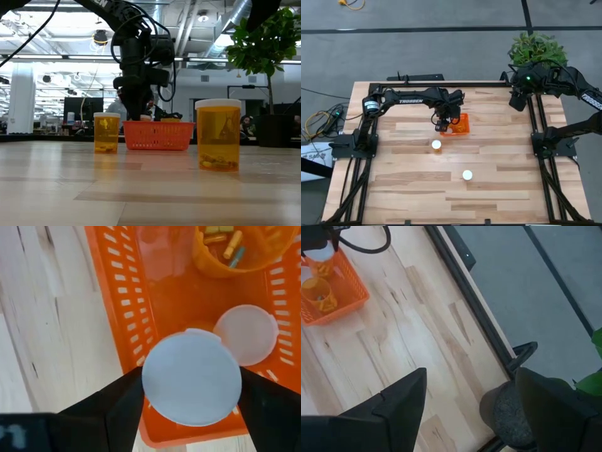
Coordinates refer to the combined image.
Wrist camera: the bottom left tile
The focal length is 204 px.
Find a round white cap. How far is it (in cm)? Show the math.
Pixel: (245, 334)
Edge pixels: (230, 308), (268, 354)
Apparent size = sqrt((268 - 230)^2 + (354 - 308)^2) = 60 px
Physical size: about 4.4 cm
Distance from the camera = focal length * physical size / apparent size = 204 * 4.4 / 60 = 15.0 cm
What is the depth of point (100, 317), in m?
0.16
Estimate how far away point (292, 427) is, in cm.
6.1
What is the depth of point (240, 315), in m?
0.14
